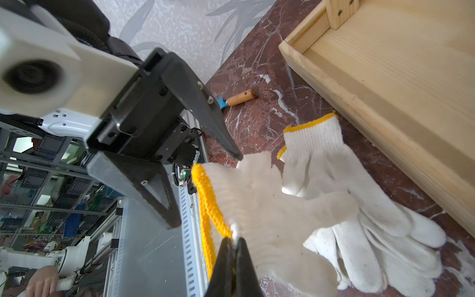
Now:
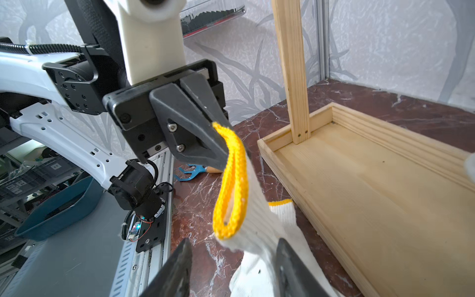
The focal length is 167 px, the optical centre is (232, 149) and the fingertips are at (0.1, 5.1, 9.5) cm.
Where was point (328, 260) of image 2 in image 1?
[389, 173]
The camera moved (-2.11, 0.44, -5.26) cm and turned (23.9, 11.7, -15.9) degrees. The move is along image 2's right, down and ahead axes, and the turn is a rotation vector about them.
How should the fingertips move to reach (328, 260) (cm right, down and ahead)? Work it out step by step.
Same point in image 1: (389, 173)
Lens distortion: small, but non-square pixels can throw off triangulation
Estimated depth ~ 25.6 cm
Right of the camera ~ 14.8 cm
Down from the camera ~ 15.9 cm
From the fingertips = (right, down, depth) - fingertips = (14.8, 15.9, 25.6) - (0.1, 5.1, 9.5) = (14.7, 10.8, 16.1) cm
If I closed now, would that point be between the fingertips? no
